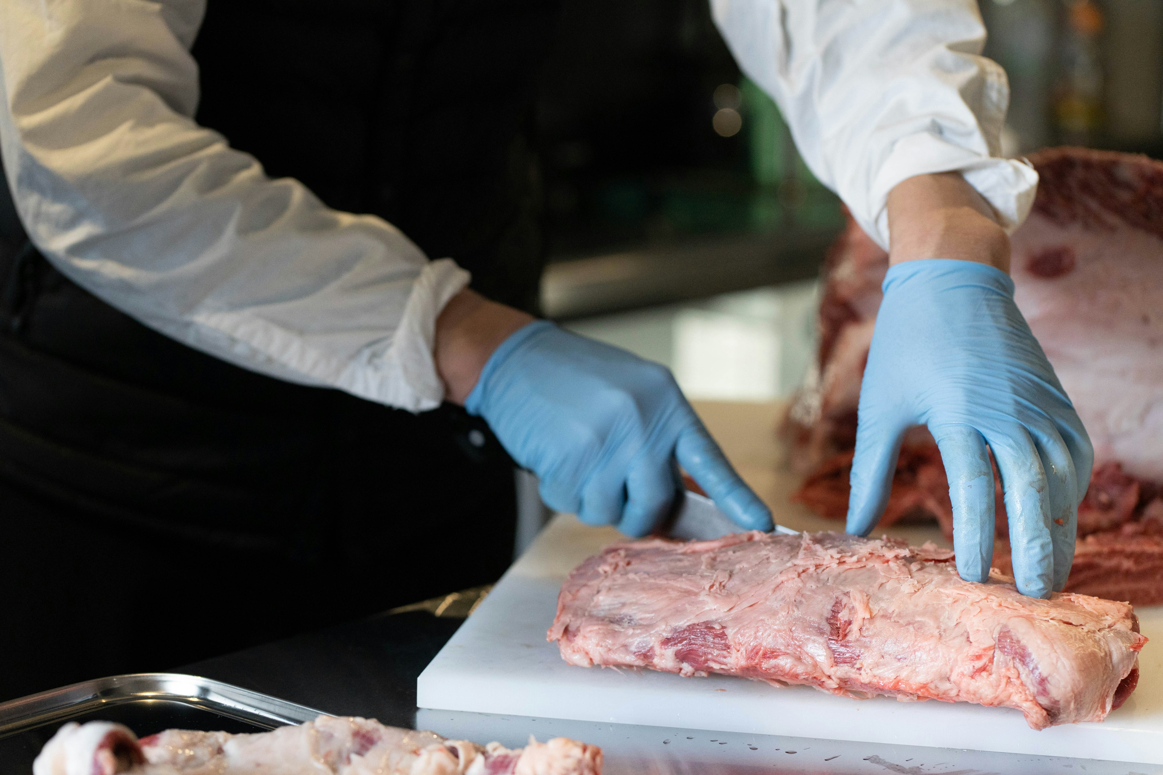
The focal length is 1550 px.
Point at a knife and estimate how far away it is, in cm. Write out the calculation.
Location: (705, 519)
Edges: (674, 516), (798, 533)
Apparent size = √((798 − 674)² + (533 − 516)²) = 125 px
Physical size ≈ 8.3 cm
Depth = focal length × physical size / apparent size = 1550 × 8.3 / 125 = 102.9 cm
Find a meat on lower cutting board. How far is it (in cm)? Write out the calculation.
Location: (847, 625)
Edges: (563, 588), (1135, 658)
Apparent size = √((1135 − 563)² + (658 − 588)²) = 576 px
Physical size ≈ 31.5 cm
Depth = focal length × physical size / apparent size = 1550 × 31.5 / 576 = 84.8 cm
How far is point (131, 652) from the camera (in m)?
1.135
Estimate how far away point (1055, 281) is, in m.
1.120
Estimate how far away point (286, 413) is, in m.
1.158
